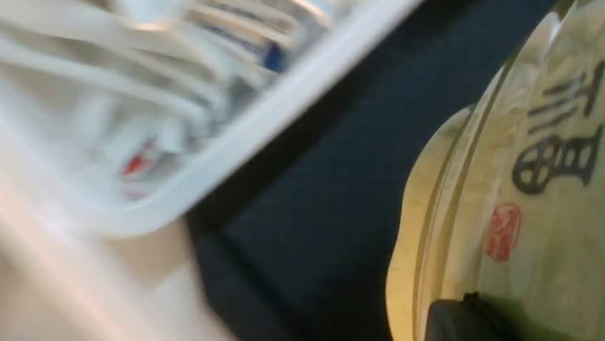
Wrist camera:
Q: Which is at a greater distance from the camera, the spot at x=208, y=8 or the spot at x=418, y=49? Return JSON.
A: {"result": "spot at x=418, y=49"}
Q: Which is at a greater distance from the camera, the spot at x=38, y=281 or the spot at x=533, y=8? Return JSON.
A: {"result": "spot at x=533, y=8"}
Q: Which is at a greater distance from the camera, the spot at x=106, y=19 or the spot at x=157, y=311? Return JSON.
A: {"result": "spot at x=157, y=311"}
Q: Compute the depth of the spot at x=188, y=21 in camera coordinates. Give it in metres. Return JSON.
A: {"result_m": 0.306}
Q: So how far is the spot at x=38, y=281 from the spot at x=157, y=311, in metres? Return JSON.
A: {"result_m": 0.065}
